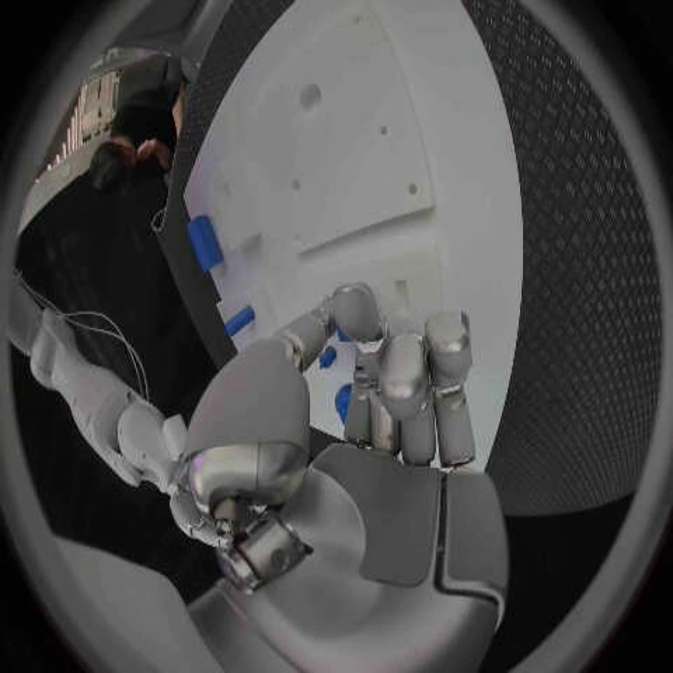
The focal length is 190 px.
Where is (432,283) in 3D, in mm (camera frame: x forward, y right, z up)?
(105, 57, 26)

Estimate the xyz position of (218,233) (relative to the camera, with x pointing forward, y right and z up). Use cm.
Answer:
(20.7, -15.9, 10.9)

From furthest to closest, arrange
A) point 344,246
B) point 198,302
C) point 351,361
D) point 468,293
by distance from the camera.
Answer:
point 198,302 > point 351,361 > point 344,246 > point 468,293

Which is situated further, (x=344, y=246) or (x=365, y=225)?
(x=344, y=246)

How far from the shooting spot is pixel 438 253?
10.0 cm

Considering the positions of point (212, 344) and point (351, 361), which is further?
point (212, 344)

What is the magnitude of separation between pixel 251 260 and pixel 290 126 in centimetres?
12.5

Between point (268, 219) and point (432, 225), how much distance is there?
0.456 ft

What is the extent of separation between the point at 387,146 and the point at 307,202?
6.4 cm

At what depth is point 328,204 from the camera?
115mm

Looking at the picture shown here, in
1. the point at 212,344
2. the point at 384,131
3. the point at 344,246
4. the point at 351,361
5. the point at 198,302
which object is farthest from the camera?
the point at 212,344

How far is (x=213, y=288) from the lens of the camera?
0.973 ft

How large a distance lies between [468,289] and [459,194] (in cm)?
4.6

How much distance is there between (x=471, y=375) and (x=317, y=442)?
309 millimetres

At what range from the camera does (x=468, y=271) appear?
0.313 ft

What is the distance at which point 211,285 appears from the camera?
0.30 m

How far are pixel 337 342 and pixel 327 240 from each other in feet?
0.26

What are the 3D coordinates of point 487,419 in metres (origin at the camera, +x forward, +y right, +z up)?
(0.129, 0.130, -0.058)

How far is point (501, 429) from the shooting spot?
0.420 ft

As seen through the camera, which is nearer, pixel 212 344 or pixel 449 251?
pixel 449 251

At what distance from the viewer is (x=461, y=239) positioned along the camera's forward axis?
0.09 meters

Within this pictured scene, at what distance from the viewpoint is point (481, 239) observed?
84mm

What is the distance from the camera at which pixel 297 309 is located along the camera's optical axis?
18.5cm
